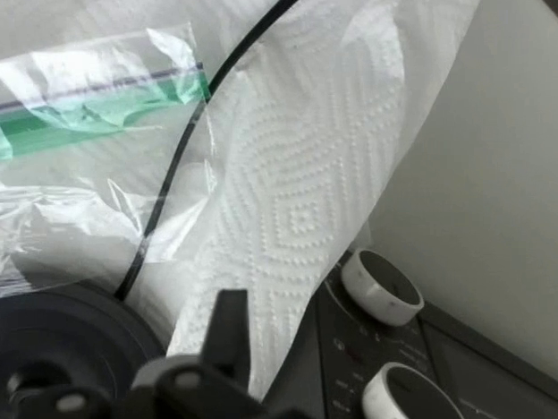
Q: What's the length of the vector from the toaster oven at column 503, row 405 to the spot at column 547, row 32? Answer in inches.
A: 7.8
Q: The spot at column 121, row 115 — depth? Answer in inches.
A: 13.4
Q: So which is further, the spot at column 113, row 282 or the markings at column 411, row 350?
A: spot at column 113, row 282
Q: What's the distance between the markings at column 411, row 350 and the spot at column 113, row 282? Answer in inches.
A: 6.8
Q: How far from the camera would you say the spot at column 439, row 36 is? Answer in inches.
A: 11.6
Q: Camera distance of the toaster oven at column 503, row 405? Answer in inches.
A: 13.1
Q: distance the spot at column 121, row 115 and the spot at column 155, row 332
Answer in inches.
A: 5.0
Q: Say how far the spot at column 22, row 363 is from the spot at column 549, row 161. Answer in inches.
A: 12.7
